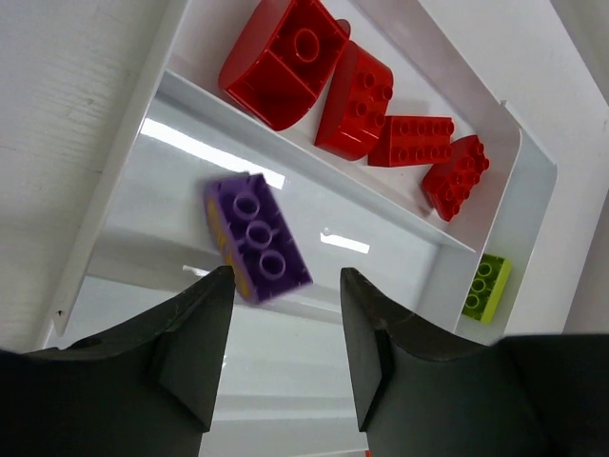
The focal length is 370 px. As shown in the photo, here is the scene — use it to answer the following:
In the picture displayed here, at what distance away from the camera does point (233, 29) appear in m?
0.175

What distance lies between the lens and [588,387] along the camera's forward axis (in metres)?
0.031

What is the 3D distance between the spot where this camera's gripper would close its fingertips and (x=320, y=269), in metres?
0.093

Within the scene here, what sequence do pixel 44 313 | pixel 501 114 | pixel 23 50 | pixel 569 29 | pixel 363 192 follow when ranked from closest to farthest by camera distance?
pixel 23 50
pixel 44 313
pixel 363 192
pixel 501 114
pixel 569 29

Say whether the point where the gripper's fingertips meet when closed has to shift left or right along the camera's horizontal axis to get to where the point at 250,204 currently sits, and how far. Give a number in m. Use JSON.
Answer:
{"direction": "left", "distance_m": 0.021}

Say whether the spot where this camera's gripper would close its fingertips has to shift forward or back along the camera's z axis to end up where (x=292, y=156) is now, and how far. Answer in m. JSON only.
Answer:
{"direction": "forward", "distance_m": 0.042}

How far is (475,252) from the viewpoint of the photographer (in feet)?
0.961

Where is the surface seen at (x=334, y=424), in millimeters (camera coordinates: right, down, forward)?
(21, 143, 278)

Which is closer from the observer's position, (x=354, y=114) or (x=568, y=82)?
(x=354, y=114)

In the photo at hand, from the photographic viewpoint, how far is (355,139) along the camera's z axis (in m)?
0.212

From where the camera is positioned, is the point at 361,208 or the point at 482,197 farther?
the point at 482,197

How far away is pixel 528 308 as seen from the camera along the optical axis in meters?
0.491

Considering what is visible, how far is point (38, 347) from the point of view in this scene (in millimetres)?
153

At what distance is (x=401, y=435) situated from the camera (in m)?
0.071

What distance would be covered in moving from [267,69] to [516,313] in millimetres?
456

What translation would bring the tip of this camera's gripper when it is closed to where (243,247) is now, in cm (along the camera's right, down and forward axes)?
(-2.5, -1.0, 2.9)

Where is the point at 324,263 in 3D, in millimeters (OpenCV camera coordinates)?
(11, 19, 242)

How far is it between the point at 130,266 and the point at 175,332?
0.101 meters

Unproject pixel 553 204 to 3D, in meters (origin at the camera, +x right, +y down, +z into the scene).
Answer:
(0.313, -0.037, 0.467)

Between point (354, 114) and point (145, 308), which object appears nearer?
point (145, 308)

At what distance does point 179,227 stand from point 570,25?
1.491ft

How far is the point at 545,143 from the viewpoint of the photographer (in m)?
0.416

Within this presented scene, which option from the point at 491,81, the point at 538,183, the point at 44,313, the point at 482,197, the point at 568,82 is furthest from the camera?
the point at 568,82

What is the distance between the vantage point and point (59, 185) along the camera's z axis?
14.9cm

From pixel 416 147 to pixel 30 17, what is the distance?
0.203 meters

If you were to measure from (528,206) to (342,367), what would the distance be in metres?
0.237

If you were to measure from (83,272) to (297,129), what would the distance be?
129 mm
